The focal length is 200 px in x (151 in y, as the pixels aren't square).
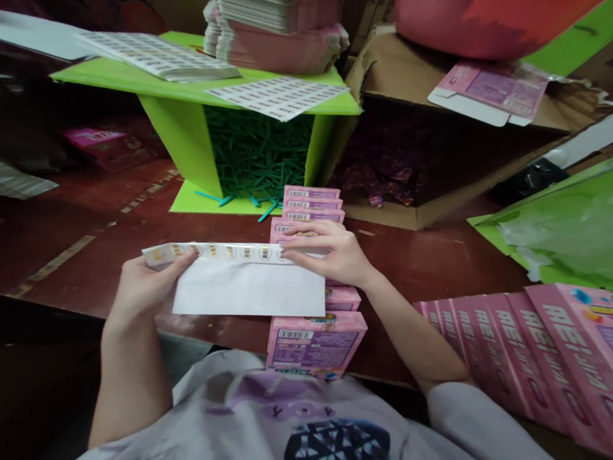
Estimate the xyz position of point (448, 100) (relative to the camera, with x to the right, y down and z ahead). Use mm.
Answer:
(224, -269, 322)

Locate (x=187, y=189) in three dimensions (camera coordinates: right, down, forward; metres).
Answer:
(-0.364, -0.164, 0.613)

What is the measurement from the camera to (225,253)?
0.262 m

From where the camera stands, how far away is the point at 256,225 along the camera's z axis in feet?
1.881

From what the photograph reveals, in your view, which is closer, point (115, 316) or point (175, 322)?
point (115, 316)

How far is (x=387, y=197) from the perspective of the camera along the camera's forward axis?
2.292ft

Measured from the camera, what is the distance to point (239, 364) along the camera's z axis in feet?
1.351

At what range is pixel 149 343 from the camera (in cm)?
25.6

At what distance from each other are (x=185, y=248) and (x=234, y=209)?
0.346m

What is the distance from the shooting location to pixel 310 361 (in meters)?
0.323

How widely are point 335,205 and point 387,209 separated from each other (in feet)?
0.960

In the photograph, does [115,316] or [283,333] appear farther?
[283,333]

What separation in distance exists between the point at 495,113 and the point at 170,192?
30.12 inches

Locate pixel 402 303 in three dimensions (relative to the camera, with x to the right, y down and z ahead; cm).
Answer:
(11.7, 11.8, 25.1)

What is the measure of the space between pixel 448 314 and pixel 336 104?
0.539m

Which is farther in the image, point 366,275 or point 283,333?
point 283,333

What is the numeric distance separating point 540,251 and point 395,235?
0.476m

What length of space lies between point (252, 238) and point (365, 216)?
357mm

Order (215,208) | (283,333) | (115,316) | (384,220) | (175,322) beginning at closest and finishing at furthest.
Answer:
(115,316)
(283,333)
(175,322)
(215,208)
(384,220)

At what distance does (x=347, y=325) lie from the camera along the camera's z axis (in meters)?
0.287

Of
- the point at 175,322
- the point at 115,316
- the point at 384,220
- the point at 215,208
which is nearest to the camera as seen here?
the point at 115,316

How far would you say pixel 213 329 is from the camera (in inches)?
15.72

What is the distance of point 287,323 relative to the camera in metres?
0.277
